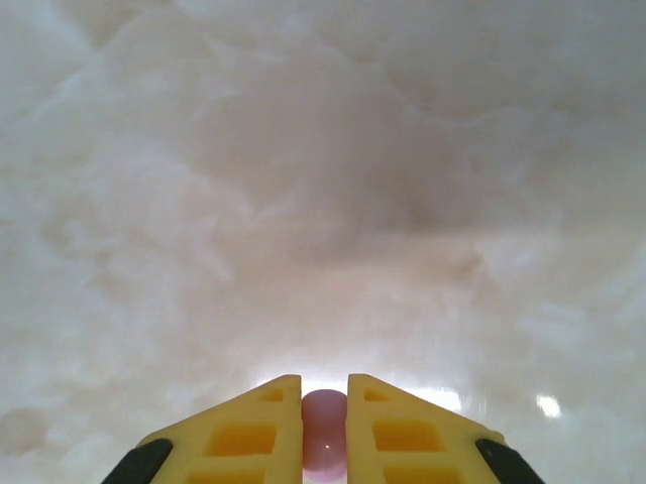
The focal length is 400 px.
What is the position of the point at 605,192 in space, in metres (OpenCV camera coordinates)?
(0.081, -0.016, 0.113)

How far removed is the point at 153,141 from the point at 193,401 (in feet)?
0.344

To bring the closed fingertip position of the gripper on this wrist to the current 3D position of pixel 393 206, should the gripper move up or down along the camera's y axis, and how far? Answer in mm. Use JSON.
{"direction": "up", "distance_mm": 48}

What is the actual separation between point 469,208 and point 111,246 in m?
0.131

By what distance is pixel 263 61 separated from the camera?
0.123 metres

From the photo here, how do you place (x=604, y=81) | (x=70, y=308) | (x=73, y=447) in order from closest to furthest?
(x=604, y=81), (x=70, y=308), (x=73, y=447)

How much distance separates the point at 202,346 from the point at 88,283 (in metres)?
0.054

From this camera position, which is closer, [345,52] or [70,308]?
[345,52]

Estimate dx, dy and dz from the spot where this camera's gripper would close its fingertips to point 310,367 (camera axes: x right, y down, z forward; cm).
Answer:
(-0.5, 1.0, 5.5)

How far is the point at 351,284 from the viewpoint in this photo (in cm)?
13.6

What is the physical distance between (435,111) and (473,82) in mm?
13

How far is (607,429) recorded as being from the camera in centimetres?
13.1

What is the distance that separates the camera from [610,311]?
0.397ft

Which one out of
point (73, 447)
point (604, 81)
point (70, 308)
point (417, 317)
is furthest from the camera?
point (73, 447)

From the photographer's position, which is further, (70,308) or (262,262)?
(70,308)

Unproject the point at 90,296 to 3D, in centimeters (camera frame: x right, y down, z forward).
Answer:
(-9.5, 2.1, 16.1)

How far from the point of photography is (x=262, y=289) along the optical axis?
0.472 ft

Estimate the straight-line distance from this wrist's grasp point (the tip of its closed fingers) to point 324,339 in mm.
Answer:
50

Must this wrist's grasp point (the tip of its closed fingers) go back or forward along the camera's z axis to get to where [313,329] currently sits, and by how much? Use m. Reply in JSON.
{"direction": "forward", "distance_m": 0.050}

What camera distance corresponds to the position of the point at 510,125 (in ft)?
0.373

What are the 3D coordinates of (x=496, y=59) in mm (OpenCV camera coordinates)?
(48, -52, 110)

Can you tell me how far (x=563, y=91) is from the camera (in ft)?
0.357

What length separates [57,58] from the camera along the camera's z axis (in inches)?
5.40

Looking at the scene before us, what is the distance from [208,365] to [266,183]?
3.06 inches

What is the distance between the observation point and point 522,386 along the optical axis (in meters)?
0.133

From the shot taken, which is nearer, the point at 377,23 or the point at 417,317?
the point at 377,23

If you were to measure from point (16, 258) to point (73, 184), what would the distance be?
4.7 centimetres
